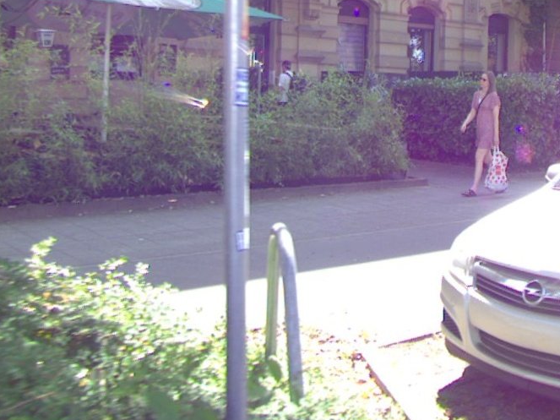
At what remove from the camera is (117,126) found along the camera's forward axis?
957cm

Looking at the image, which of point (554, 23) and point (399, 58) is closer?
point (399, 58)

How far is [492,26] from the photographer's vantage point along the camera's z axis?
22.7m

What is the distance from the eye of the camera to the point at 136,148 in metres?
9.93

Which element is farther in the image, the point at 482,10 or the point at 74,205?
the point at 482,10

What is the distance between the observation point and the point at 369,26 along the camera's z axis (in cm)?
2005

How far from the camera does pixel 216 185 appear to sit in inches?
408

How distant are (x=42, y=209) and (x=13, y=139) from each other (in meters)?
0.77

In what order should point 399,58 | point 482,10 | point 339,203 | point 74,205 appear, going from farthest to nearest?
1. point 482,10
2. point 399,58
3. point 339,203
4. point 74,205

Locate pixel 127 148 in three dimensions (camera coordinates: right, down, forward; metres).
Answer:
(-1.71, -0.69, 9.66)

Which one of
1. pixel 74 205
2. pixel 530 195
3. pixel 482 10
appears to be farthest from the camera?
pixel 482 10

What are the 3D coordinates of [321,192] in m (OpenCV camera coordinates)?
(0.57, -0.24, 11.34)

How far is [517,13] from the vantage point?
2289 cm

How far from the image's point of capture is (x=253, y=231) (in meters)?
8.50

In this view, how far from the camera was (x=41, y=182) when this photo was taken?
9.24 meters

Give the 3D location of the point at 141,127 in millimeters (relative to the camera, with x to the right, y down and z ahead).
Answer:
(-1605, -943, 9925)

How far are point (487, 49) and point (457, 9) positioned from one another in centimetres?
157

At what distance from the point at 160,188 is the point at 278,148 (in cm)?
176

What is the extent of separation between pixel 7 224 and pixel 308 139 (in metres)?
4.50

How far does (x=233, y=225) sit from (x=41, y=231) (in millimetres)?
1914

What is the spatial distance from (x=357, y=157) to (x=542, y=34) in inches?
556

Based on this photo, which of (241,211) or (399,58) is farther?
(399,58)

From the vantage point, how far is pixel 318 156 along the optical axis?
11.7m
